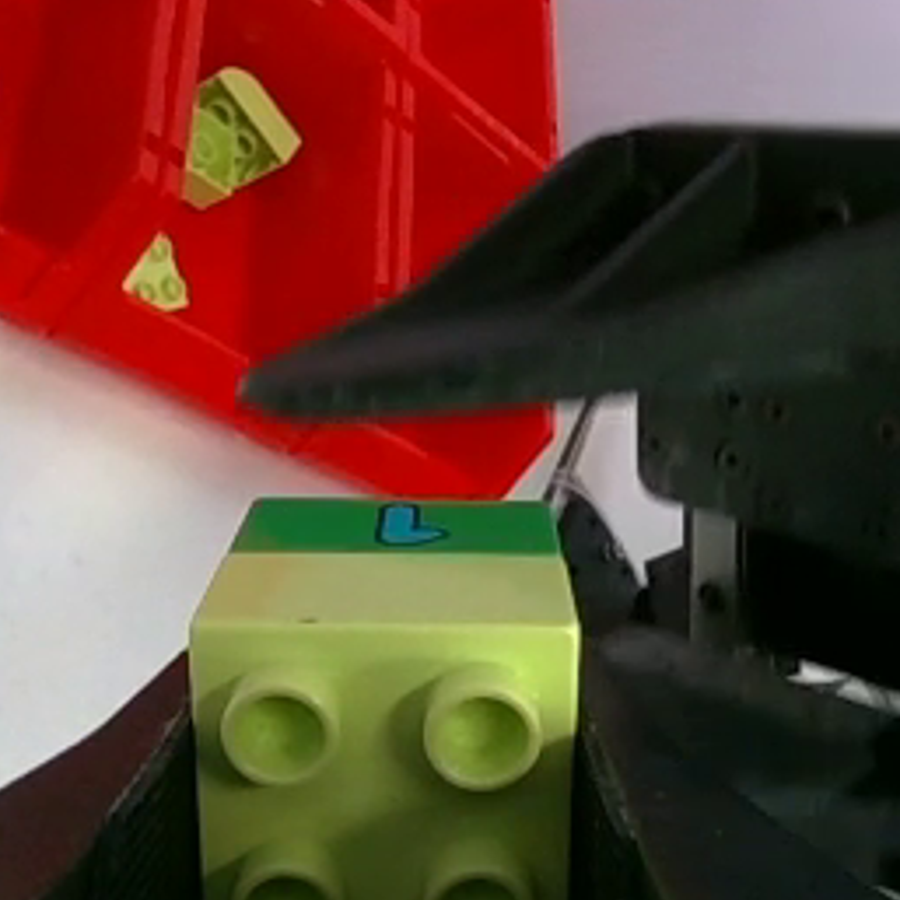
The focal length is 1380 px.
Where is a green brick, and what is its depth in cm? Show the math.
Position in the image: (285, 523)
Edges: (247, 524), (555, 531)
Span in pixels = √((555 − 247)² + (531 − 524)²) = 308 px
Physical span ≈ 2.9 cm
Distance = focal length × physical span / span in pixels = 1380 × 2.9 / 308 = 13.0 cm
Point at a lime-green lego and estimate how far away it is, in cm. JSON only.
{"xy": [383, 653], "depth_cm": 10.5}
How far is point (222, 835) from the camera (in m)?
0.12
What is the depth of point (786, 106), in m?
0.78
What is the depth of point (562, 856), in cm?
10.9
